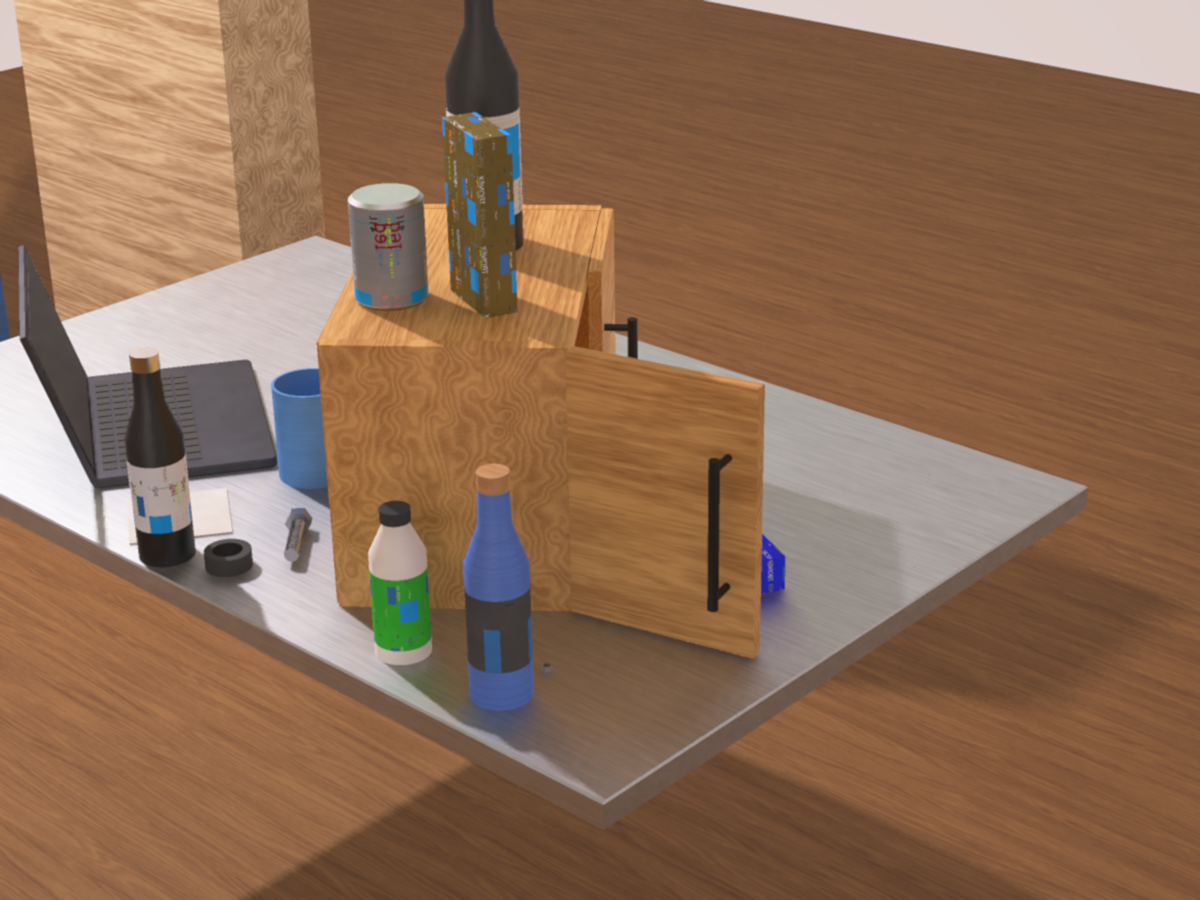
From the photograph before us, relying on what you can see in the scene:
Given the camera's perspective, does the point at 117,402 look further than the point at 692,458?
Yes

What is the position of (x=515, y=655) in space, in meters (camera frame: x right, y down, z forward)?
(-0.077, 0.187, 1.906)

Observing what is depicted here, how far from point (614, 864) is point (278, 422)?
3.015 ft

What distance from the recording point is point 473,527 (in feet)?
6.752

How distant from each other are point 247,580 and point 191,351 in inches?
25.34

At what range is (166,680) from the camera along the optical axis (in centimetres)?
337.0

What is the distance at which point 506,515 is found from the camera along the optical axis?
1.862 meters

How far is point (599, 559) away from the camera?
6.700 feet

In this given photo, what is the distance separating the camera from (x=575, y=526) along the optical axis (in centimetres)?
204.1

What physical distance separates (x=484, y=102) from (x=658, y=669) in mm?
607

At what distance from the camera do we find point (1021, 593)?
3585 mm

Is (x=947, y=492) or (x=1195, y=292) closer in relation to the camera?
(x=947, y=492)

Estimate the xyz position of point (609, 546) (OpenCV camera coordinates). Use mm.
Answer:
(9, 94, 2030)

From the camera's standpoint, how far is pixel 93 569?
3.714 metres

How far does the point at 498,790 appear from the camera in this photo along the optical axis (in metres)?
3.076

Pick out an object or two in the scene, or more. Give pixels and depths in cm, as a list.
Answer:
- can (388, 246): 203.2 cm
- bolt (296, 529): 221.8 cm

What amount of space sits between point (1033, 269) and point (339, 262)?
245.0cm

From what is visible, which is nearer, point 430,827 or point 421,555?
point 421,555
